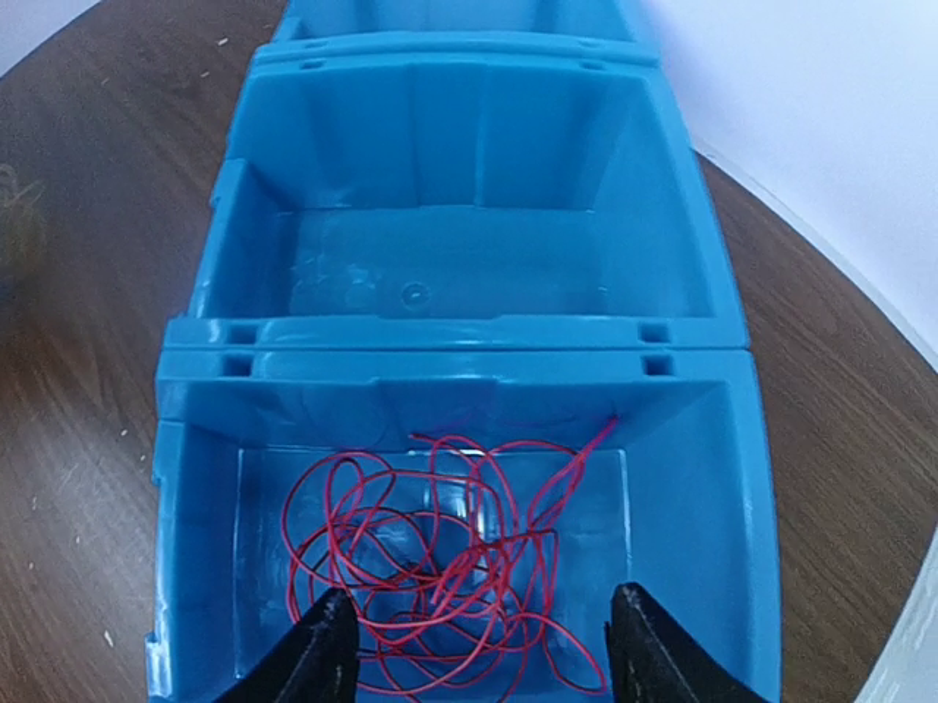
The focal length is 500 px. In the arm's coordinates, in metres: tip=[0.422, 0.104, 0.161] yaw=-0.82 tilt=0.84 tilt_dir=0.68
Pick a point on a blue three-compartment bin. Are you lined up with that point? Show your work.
Blue three-compartment bin: at (466, 240)
Where the gripper would land if lowered vertically: (464, 583)
Error right in the image ≈ 0.002 m
Error up in the image ≈ 0.193 m
Image right, in the arm's axes = (cos(yaw), sin(yaw)) = (cos(-0.82), sin(-0.82)) = (0.682, -0.731)
Image up, in the arm's axes = (-sin(yaw), cos(yaw)) = (0.731, 0.682)
Move = error right × image right + error up × image up = 0.002 × (0.682, -0.731) + 0.193 × (0.731, 0.682) = (0.142, 0.130) m
New position = tip + move = (0.422, 0.104) + (0.142, 0.130) = (0.564, 0.234) m
Distance to move = √(0.142² + 0.130²) = 0.193 m
Lined up (within 0.02 m)? 0.193 ≥ 0.02, so no
